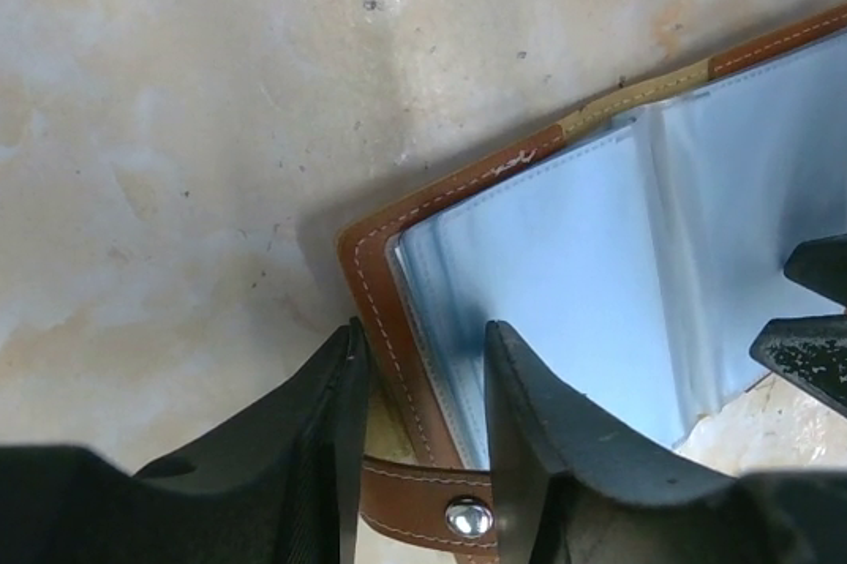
In an upside-down mirrored copy of this picture, flipped only top to bottom, which half holds the wallet: right or left? -> right
Trimming the picture strip by strip from its top, does the leather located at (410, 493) survive longer than the wallet? -> yes
Would a leftward swipe starting at the wallet, as seen by the camera, head toward the leather? -> yes
